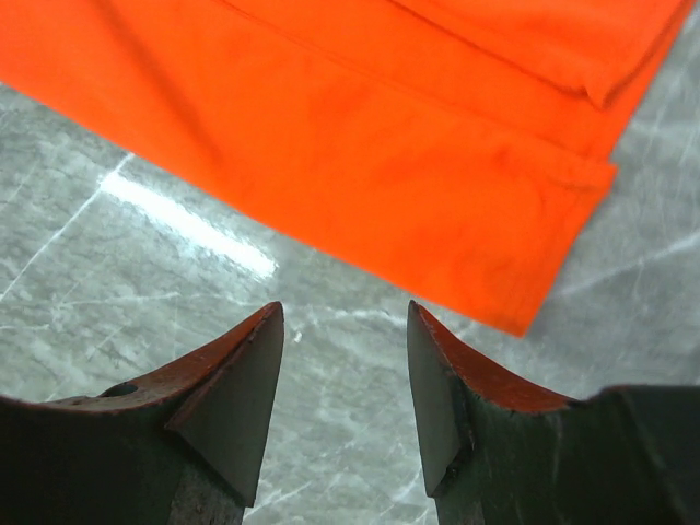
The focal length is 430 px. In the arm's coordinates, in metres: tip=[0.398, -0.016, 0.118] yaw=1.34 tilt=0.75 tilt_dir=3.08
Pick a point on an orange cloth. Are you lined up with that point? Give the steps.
Orange cloth: pixel (427, 139)
Going straight down, the gripper lands at: (377, 270)
Gap right in the image ≈ 0.026 m
Gap up in the image ≈ 0.071 m
Image right, in the arm's axes = (cos(yaw), sin(yaw)) = (cos(1.34), sin(1.34)) = (0.229, 0.973)
Image up, in the arm's axes = (-sin(yaw), cos(yaw)) = (-0.973, 0.229)
Move = gap right · image right + gap up · image up = 0.026 · (0.229, 0.973) + 0.071 · (-0.973, 0.229) = (-0.063, 0.042) m
New position = tip + move = (0.398, -0.016) + (-0.063, 0.042) = (0.335, 0.026) m
Length of the move = √((-0.063)² + 0.042²) = 0.076 m
Lined up (within 0.02 m)? 0.076 ≥ 0.02, so no
